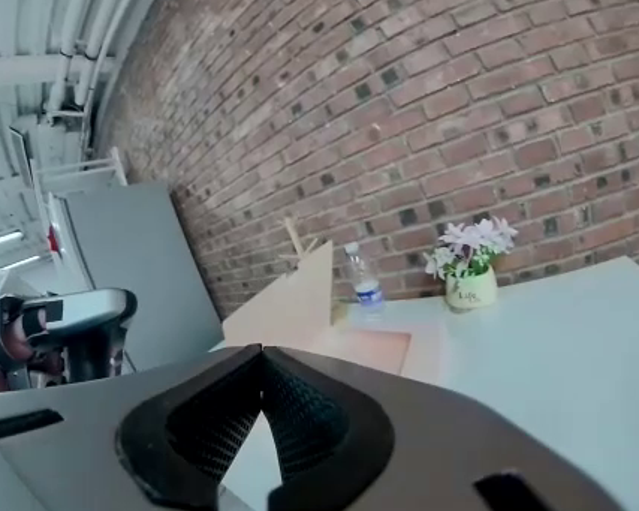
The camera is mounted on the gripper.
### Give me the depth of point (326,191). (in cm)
Looks like 67.8 cm.

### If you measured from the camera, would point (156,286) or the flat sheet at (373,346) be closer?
The flat sheet at (373,346) is closest.

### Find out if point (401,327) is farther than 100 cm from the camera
no

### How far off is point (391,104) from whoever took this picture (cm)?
Looks like 51.2 cm.

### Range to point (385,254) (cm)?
Depth: 67.6 cm.

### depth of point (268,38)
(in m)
Close to 0.533 m.

